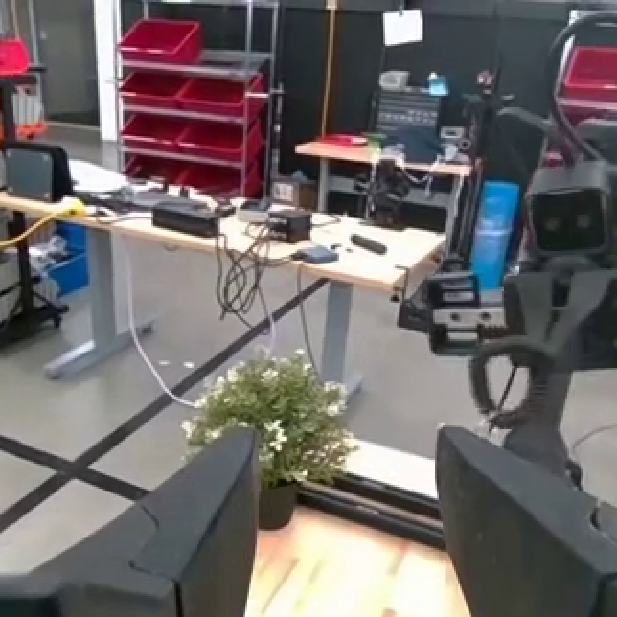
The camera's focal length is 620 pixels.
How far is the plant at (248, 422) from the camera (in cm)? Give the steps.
Real size ~ 18.3 cm
Edges: (185, 429), (341, 414)
Size in the image = sqrt((341 - 185)**2 + (429 - 414)**2) = 157 px
Distance = focal length * real size / size in the image = 620 * 18.3 / 157 = 72.3 cm
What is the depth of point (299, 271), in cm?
206.9
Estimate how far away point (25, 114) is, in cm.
283.2
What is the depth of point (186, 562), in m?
0.062
